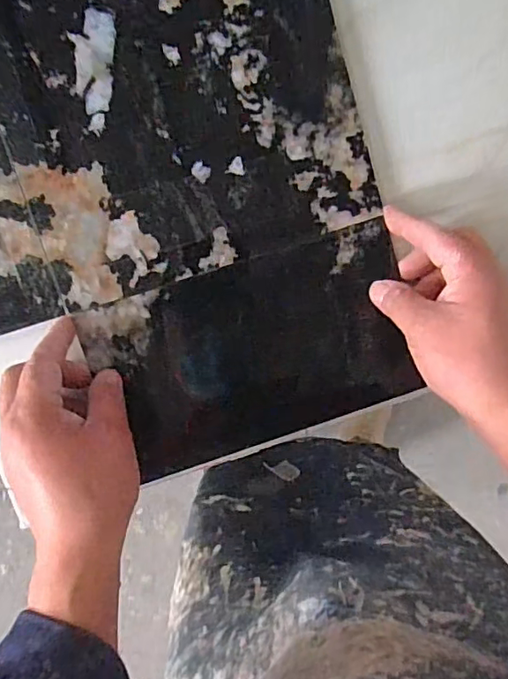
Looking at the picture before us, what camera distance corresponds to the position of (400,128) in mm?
395

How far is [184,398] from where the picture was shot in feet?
1.293

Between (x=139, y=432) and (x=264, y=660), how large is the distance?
8.93 inches

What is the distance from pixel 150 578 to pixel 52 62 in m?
1.150

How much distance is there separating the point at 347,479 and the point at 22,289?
62.9 centimetres

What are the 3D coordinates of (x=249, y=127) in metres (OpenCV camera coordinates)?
(-0.003, -0.143, 0.375)

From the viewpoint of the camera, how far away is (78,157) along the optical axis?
364mm

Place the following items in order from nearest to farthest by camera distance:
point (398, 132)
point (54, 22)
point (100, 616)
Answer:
1. point (100, 616)
2. point (54, 22)
3. point (398, 132)

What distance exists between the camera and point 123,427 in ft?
1.133

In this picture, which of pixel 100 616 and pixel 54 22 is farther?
pixel 54 22

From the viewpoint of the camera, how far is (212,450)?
397 millimetres

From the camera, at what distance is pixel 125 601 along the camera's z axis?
1233 millimetres

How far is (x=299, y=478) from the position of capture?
2.976 feet

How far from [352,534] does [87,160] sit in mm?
525

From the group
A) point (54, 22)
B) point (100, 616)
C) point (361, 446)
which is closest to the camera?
point (100, 616)

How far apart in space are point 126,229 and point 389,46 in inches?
8.79

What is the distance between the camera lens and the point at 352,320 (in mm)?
399

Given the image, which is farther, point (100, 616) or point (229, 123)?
point (229, 123)

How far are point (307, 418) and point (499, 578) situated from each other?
0.319m

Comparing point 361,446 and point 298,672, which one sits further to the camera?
point 361,446

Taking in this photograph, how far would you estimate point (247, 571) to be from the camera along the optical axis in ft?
2.009

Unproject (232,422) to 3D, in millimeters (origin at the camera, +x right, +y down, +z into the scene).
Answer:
(-16, 60, 398)

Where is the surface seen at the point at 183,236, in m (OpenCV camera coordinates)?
(-0.048, -0.070, 0.379)
